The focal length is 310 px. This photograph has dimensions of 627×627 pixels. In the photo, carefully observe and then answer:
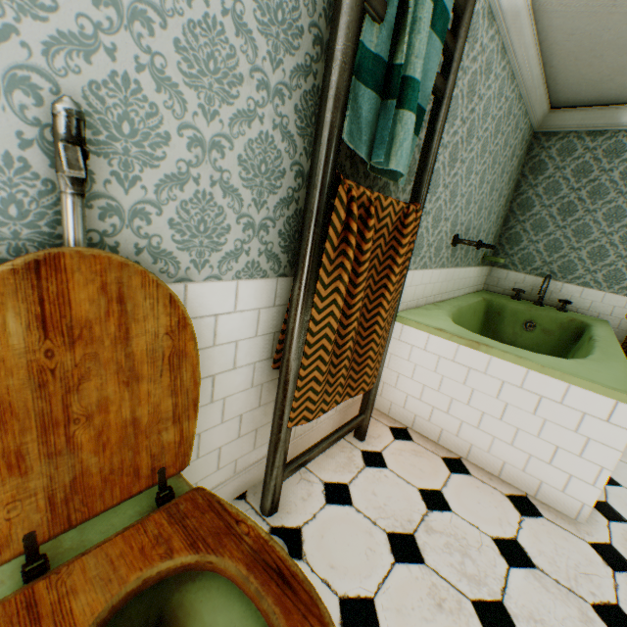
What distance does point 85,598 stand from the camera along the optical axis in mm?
696

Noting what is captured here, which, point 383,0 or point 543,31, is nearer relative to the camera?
point 383,0

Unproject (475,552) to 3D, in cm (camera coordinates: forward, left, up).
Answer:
(156, -81, -119)

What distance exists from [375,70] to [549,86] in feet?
11.8

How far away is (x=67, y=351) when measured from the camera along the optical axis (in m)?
0.73

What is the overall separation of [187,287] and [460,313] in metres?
3.01

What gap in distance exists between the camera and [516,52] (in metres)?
2.62

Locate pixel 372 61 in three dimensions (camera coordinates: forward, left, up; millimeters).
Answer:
(1145, -216, 921)

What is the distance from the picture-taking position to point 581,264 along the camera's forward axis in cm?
396

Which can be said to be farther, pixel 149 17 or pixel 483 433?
pixel 483 433

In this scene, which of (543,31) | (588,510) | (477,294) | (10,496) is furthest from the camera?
(477,294)

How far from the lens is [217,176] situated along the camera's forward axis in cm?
103

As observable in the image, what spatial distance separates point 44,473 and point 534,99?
16.1 feet

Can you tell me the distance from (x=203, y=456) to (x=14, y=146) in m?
1.22

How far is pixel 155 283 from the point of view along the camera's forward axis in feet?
2.84

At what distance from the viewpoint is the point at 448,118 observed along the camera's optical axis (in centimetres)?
215

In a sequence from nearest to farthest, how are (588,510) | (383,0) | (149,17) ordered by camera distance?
(149,17) < (383,0) < (588,510)

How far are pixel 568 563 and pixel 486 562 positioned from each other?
46 centimetres

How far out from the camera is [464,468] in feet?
6.99

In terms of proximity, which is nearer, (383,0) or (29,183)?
(29,183)

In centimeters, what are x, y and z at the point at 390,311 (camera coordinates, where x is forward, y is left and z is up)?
(182, -45, 1)

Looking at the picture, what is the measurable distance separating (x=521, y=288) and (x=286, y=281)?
425 centimetres

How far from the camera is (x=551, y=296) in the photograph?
13.8 feet
